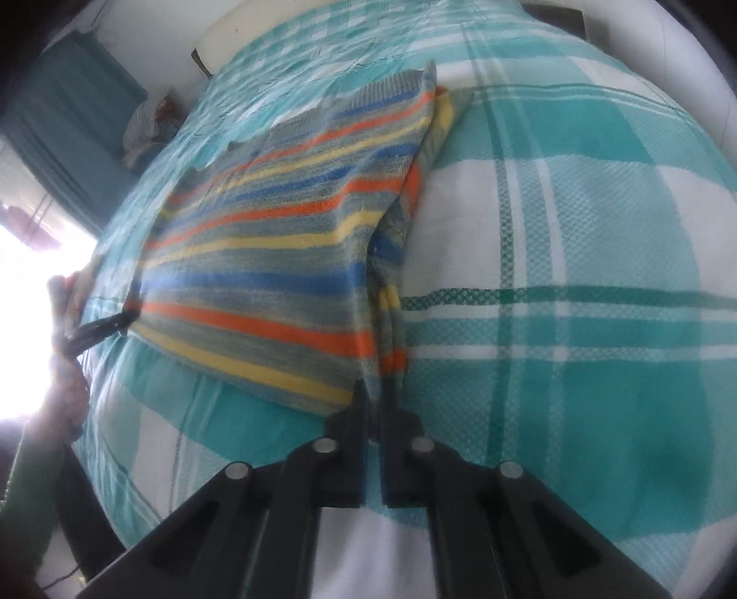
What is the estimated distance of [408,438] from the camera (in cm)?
7.7

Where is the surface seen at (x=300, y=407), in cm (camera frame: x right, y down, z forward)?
(-3.0, 3.8, 11.2)

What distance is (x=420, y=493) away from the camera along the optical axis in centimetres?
6.3

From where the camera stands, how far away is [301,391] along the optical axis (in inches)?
4.45

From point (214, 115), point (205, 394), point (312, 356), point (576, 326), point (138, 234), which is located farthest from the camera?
point (214, 115)

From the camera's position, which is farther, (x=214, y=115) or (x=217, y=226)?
(x=214, y=115)

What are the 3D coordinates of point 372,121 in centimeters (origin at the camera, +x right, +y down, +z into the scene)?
(0.0, -12.7, 15.3)

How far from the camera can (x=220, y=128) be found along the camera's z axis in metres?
0.400

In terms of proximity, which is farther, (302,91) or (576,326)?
(302,91)

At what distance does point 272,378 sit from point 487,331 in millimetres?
92

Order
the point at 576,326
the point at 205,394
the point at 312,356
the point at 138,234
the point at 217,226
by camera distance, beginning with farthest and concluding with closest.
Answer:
the point at 138,234, the point at 217,226, the point at 205,394, the point at 312,356, the point at 576,326

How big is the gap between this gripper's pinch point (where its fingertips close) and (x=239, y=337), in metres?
0.075

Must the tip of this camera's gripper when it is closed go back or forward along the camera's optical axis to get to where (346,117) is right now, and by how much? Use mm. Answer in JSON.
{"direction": "forward", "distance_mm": 43}

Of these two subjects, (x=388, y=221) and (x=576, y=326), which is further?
(x=388, y=221)

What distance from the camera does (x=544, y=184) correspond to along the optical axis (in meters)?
0.096

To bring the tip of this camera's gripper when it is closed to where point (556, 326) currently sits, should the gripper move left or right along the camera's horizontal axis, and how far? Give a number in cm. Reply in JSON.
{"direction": "right", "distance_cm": 5.8}

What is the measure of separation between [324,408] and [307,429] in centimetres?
1.3

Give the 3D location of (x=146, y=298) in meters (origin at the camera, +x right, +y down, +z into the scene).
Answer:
(-0.228, -0.018, 0.218)

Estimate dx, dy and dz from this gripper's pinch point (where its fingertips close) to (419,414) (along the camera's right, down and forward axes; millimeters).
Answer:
(15, -2, -35)

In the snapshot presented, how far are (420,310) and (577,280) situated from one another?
0.193ft

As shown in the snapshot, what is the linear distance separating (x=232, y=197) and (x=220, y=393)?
0.526 feet

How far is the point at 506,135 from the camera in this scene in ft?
0.373

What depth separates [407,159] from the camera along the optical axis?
0.403ft

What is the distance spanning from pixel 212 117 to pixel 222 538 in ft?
3.636

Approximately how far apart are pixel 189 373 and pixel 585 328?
0.200m

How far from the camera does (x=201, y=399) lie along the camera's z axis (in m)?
0.133

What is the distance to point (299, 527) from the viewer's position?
0.046m
